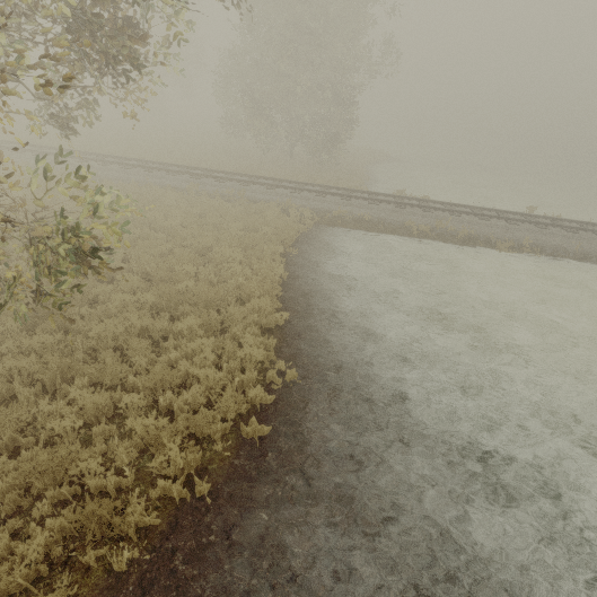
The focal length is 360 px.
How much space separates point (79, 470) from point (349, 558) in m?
3.98

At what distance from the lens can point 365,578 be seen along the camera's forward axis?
4.63 m

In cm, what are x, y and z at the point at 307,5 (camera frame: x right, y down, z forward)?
(51, -1693, 2136)

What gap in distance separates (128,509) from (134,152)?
26390 mm

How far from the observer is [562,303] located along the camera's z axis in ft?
44.0

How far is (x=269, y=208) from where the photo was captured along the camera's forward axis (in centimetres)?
1736

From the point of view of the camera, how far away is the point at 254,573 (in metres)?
4.51

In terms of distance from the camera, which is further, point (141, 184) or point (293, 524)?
point (141, 184)

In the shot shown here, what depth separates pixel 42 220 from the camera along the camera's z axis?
5499 millimetres

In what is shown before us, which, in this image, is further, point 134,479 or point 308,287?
point 308,287

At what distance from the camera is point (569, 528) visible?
5.62 m

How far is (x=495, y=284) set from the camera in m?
14.1

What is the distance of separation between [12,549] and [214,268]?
856 cm

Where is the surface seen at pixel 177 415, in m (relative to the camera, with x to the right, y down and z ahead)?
(-2.17, 2.11, 6.41)

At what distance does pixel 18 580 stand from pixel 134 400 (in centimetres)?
272

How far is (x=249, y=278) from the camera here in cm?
1135

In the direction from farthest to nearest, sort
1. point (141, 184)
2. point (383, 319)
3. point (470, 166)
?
point (470, 166) > point (141, 184) > point (383, 319)

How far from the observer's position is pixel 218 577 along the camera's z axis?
4431 mm

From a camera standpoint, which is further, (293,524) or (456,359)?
(456,359)

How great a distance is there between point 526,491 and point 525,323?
6902mm

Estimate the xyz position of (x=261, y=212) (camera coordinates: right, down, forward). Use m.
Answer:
(-1.79, -4.09, 17.42)

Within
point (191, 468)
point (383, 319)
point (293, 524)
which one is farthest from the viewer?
point (383, 319)
